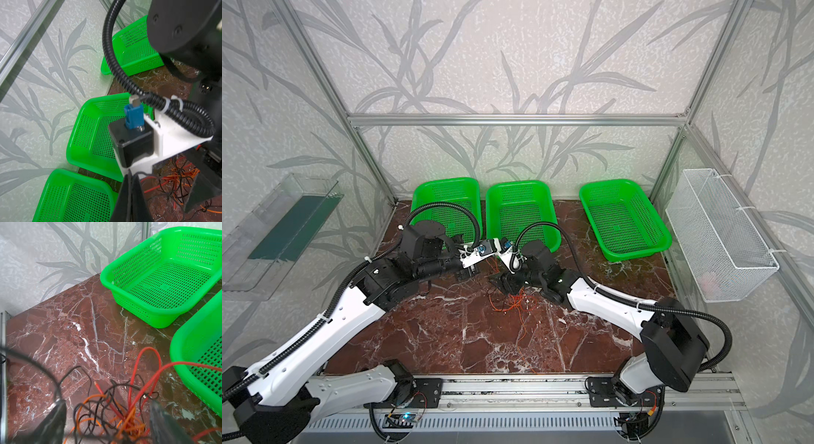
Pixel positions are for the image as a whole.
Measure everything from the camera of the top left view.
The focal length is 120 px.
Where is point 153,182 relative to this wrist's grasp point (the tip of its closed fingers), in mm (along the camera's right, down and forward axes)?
(114, 153, 272)

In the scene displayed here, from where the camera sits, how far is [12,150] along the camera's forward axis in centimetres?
49.8

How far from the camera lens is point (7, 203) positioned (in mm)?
498

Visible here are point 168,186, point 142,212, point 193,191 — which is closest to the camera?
point 142,212

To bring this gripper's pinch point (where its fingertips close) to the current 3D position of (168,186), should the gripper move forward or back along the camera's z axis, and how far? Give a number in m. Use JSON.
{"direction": "forward", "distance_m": 0.238}

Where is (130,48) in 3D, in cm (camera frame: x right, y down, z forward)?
(11.6, -33.9, 70.7)

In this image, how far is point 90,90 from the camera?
68.2 cm

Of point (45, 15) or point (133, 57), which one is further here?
point (133, 57)

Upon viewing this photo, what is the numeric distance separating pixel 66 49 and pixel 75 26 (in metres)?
0.113

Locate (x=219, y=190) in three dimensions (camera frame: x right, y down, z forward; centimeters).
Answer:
(9.6, 6.6, 9.6)

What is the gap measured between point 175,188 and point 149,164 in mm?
303

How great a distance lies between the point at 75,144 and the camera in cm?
57.8

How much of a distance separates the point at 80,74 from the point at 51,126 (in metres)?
0.256

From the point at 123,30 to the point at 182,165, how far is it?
64.9 centimetres

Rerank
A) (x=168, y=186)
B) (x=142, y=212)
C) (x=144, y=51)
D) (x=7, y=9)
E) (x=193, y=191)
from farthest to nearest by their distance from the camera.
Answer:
(x=144, y=51) > (x=7, y=9) > (x=168, y=186) > (x=193, y=191) > (x=142, y=212)

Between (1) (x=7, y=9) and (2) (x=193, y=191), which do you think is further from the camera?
(1) (x=7, y=9)

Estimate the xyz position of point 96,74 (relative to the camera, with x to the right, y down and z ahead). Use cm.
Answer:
(-7.1, -18.7, 69.9)

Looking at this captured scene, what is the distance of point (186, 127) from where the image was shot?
0.304ft

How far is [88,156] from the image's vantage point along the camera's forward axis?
572mm

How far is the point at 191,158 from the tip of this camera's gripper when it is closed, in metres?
0.074

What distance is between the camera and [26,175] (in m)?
0.528

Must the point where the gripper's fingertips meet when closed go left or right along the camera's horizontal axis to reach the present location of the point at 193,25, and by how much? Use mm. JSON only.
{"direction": "right", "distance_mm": 29}

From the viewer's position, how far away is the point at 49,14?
53.9 cm

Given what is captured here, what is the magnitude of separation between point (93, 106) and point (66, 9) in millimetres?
408

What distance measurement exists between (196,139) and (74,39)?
2.136 ft

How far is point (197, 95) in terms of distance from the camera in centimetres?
12.2

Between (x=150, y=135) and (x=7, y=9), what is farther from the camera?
(x=7, y=9)
